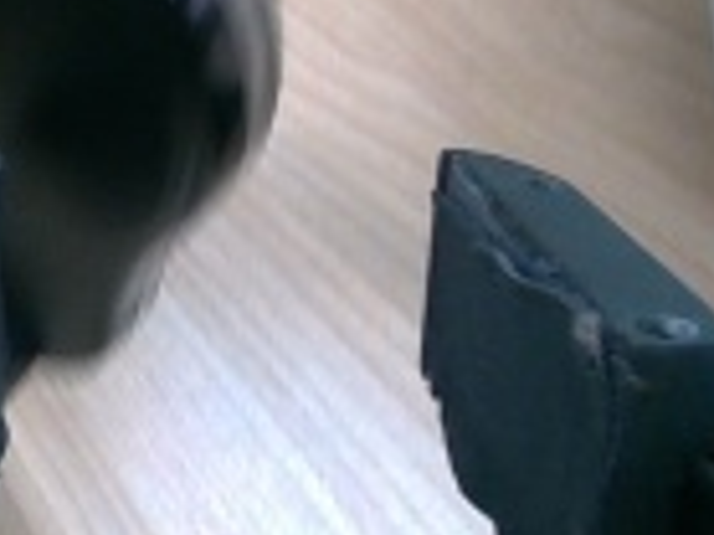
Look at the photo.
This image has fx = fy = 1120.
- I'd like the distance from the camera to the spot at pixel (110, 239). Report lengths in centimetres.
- 12.6 cm
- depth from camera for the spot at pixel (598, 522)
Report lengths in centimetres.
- 8.0 cm
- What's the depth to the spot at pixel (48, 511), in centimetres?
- 17.8 cm
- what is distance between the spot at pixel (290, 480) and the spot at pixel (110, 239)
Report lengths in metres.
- 0.072 m
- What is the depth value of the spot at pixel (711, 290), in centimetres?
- 21.9 cm
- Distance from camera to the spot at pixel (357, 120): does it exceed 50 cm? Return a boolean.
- False
